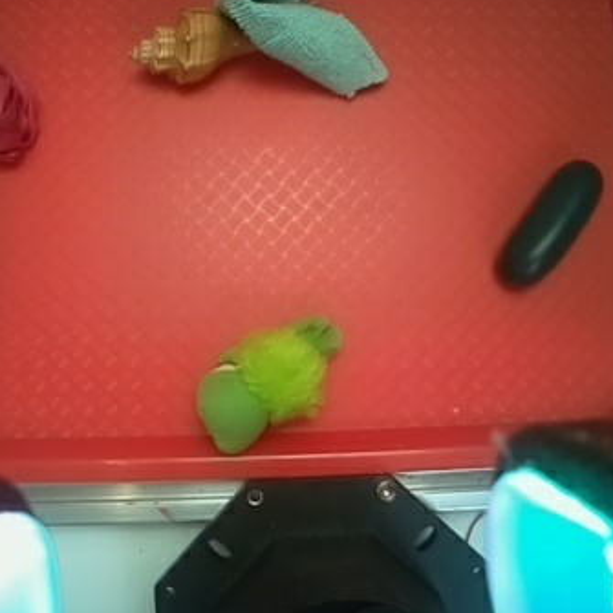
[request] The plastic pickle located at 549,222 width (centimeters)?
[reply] 2.6 centimeters
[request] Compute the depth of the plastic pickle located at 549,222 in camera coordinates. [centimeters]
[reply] 27.6 centimeters
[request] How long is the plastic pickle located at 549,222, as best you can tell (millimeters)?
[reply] 70 millimeters
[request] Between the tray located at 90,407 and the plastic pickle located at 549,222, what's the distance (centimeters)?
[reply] 23.1 centimeters
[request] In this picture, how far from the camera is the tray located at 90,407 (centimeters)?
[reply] 28.2 centimeters
